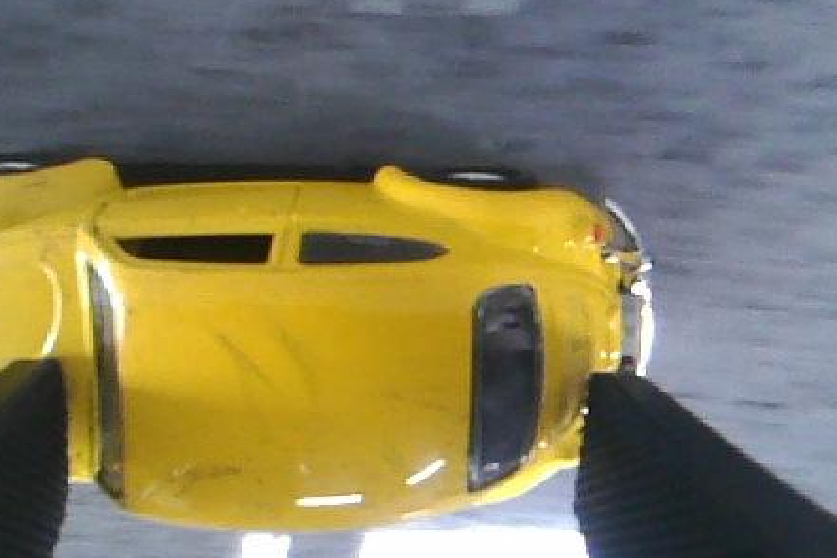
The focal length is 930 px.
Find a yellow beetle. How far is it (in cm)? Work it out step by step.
Location: (293, 354)
Endpoints: (253, 526), (264, 180)
Span in pixels = sqrt((264 - 253)**2 + (526 - 180)**2) = 346 px
Actual span ~ 4.4 cm
Distance = focal length * actual span / span in pixels = 930 * 4.4 / 346 = 11.8 cm
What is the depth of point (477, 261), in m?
0.115
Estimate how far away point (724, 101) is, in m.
0.140
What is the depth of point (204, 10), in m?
0.139
